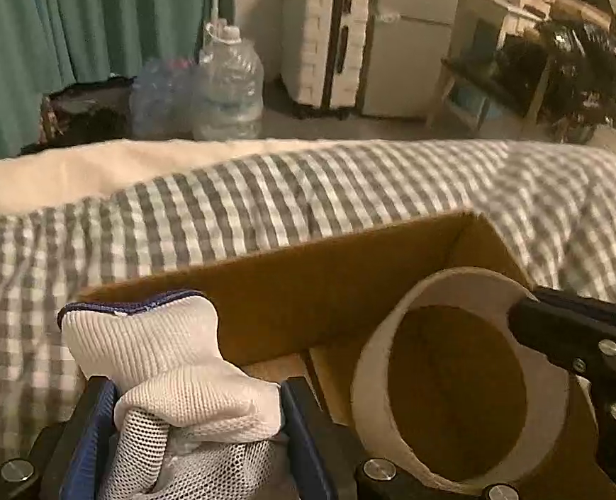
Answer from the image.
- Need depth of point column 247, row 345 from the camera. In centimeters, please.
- It's about 25.1 cm away.
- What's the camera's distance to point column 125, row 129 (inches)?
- Roughly 62.7 in.
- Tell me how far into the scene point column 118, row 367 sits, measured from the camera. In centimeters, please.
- 11.7 cm, roughly.
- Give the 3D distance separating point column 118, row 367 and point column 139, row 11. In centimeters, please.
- Around 214.1 cm, point to point.
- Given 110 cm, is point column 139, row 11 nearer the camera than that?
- no
